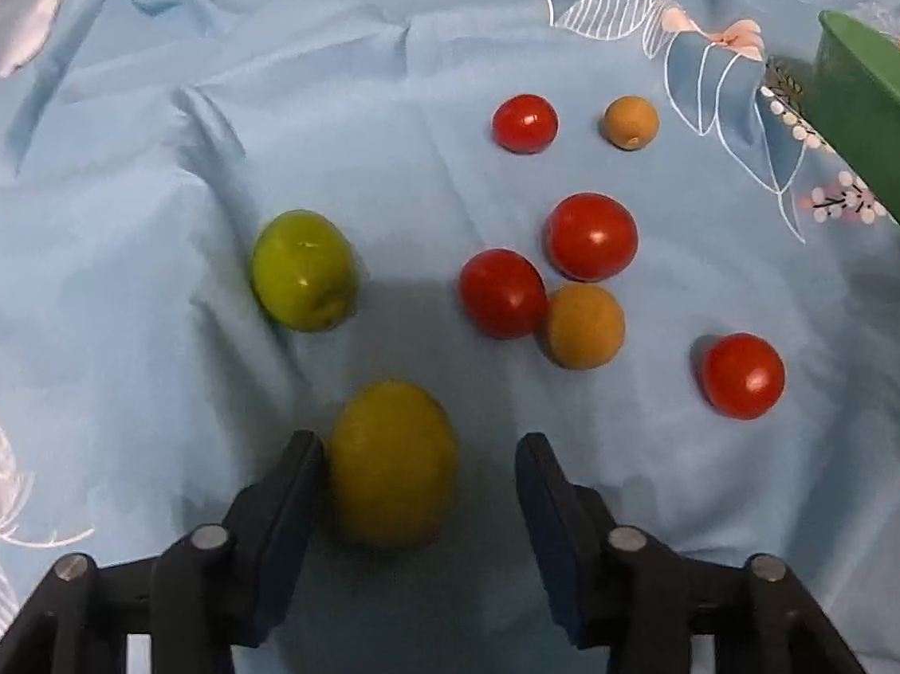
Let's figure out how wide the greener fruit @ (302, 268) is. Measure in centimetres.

3.4 cm

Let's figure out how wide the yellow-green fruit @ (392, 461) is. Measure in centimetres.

3.1 cm

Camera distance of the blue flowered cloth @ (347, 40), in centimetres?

20.4 cm

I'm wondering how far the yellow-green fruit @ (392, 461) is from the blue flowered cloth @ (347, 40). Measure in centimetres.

19.5 cm

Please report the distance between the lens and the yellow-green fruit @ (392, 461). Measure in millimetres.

108 mm

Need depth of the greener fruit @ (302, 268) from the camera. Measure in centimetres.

13.9 cm

